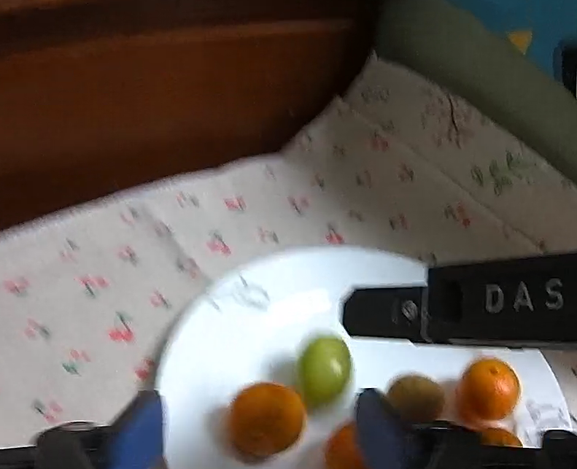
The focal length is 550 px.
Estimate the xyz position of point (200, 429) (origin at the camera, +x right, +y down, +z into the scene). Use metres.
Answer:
(-0.037, 0.084, 0.221)

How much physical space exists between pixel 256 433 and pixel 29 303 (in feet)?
0.493

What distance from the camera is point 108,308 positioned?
28.0 centimetres

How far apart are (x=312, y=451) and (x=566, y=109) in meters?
0.238

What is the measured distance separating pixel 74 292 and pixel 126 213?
0.239 ft

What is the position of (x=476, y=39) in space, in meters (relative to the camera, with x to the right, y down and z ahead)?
(0.128, -0.133, 0.338)

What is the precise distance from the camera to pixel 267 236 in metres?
0.346

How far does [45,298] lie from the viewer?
0.907 ft

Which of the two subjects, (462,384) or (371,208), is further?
(371,208)

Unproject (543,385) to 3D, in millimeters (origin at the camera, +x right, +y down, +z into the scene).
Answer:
(137, 78, 260)

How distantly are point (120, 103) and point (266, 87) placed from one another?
0.109 meters

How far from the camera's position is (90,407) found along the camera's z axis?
0.758ft

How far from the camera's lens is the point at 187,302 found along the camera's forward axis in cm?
29.3

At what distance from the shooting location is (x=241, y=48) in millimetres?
360

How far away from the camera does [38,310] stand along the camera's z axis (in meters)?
0.269

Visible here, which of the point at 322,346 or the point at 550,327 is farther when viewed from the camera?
the point at 322,346

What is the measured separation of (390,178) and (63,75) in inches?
8.97

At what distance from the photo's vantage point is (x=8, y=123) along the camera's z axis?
0.304m

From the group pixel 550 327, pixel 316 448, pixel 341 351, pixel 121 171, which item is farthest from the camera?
pixel 121 171

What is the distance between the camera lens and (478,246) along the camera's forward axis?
339 millimetres

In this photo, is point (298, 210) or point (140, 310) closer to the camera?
point (140, 310)

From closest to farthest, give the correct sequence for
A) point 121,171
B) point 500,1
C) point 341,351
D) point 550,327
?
point 550,327
point 341,351
point 500,1
point 121,171

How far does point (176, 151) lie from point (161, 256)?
0.101 m
